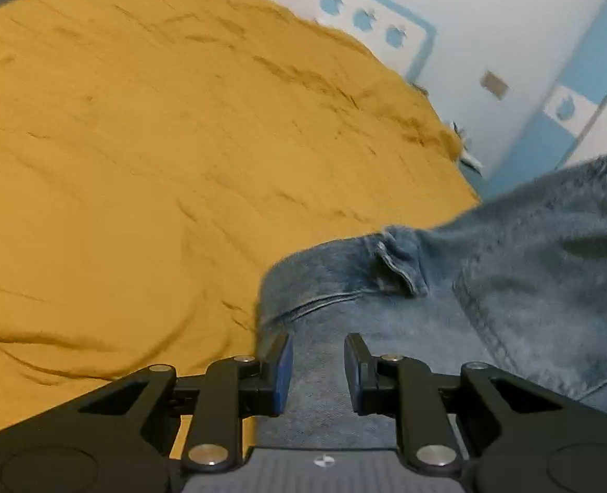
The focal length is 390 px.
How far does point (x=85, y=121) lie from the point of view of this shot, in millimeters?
488 millimeters

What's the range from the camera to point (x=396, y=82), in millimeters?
1319 millimeters

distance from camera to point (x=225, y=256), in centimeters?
41.9 centimeters

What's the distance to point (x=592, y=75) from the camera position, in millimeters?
1406 millimeters

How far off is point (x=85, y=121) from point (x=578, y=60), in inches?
88.5 inches

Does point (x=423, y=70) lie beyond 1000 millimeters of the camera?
yes

